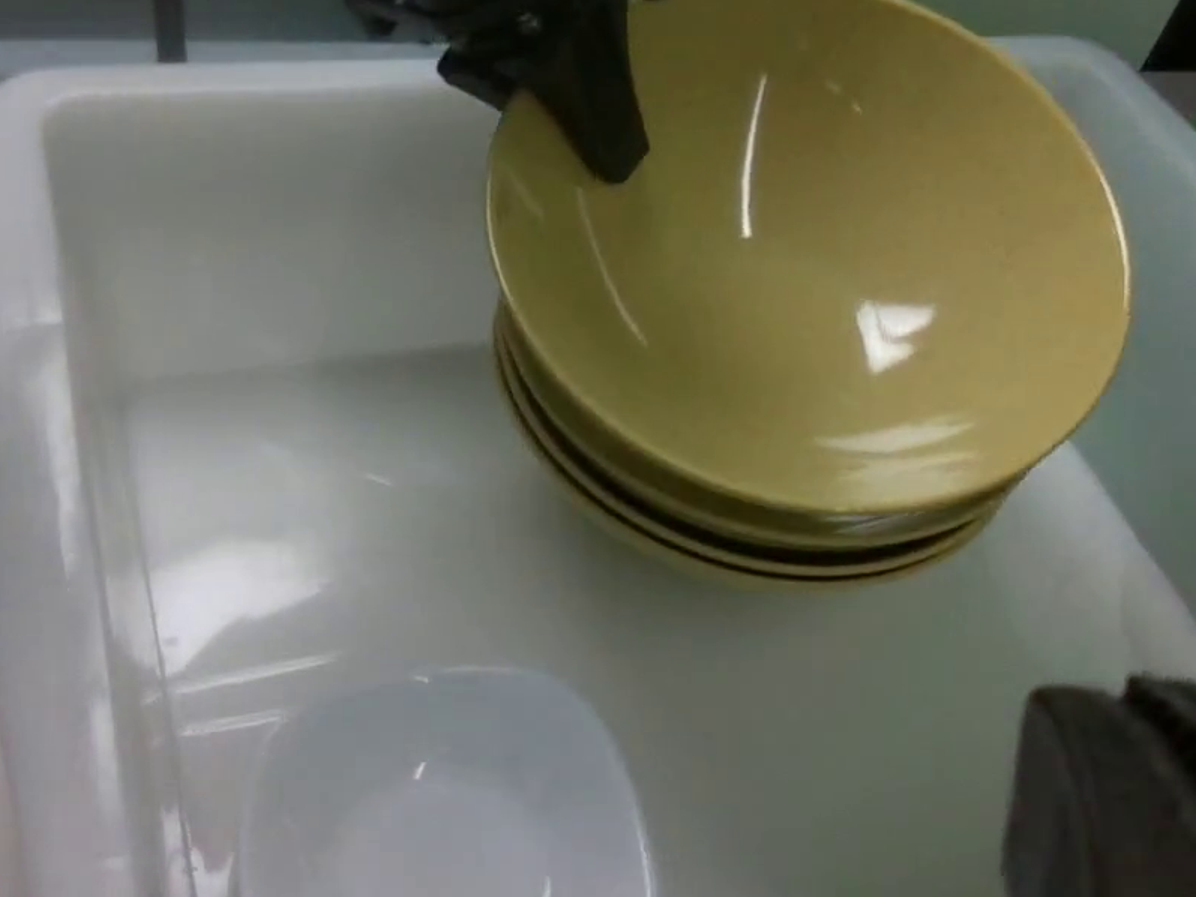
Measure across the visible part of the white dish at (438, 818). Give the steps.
Real span ≈ 12.5 cm
Edge pixels: (246, 807), (638, 807)
Apparent span = 638 - 246 = 392 px
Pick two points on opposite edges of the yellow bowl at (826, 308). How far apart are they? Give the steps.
Real span ≈ 21.7 cm
Edge pixels: (597, 418), (1033, 81)
Apparent span = sqrt((1033 - 597)^2 + (418 - 81)^2) = 551 px
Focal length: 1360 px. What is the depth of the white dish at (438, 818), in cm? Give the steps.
Distance = focal length * real span / apparent span = 1360 * 12.5 / 392 = 43.4 cm
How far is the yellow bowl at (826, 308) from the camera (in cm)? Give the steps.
Distance = focal length * real span / apparent span = 1360 * 21.7 / 551 = 53.6 cm
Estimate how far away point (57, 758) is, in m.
0.34
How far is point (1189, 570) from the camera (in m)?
0.62
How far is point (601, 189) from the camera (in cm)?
53.1
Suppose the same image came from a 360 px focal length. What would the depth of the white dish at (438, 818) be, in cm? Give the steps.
Distance = focal length * real span / apparent span = 360 * 12.5 / 392 = 11.5 cm
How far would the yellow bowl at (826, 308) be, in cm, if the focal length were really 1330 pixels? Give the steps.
Distance = focal length * real span / apparent span = 1330 * 21.7 / 551 = 52.4 cm
